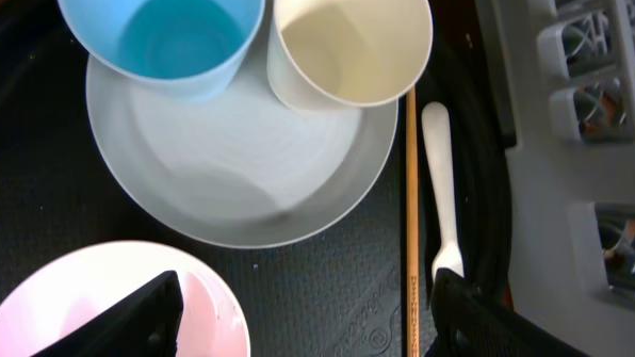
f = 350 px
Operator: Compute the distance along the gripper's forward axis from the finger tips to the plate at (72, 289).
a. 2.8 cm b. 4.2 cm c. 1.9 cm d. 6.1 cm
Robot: d. 6.1 cm
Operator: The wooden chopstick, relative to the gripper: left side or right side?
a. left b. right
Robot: b. right
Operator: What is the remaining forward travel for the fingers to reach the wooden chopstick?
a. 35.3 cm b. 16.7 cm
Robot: b. 16.7 cm
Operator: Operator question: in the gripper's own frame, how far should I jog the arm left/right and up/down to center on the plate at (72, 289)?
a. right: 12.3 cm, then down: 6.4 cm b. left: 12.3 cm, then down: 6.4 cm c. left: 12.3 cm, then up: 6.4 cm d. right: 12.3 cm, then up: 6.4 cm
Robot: b. left: 12.3 cm, then down: 6.4 cm
